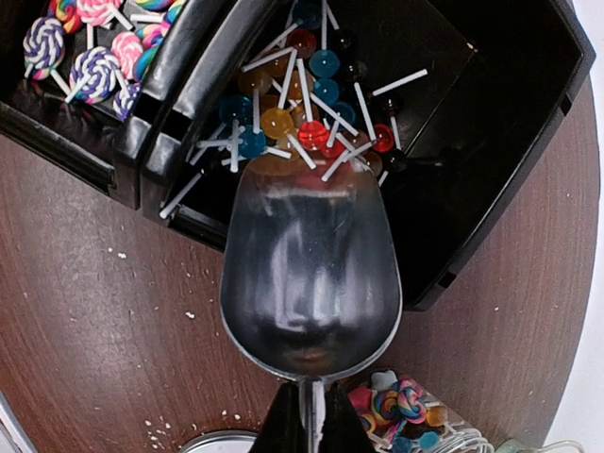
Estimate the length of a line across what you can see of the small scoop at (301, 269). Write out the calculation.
True size ~ 6.1 cm
Endpoints: (225, 266), (397, 273)
Apparent size = sqrt((397 - 225)**2 + (273 - 266)**2) = 172 px
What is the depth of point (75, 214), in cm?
13.9
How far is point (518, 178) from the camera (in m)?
0.106
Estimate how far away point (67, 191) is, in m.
0.136
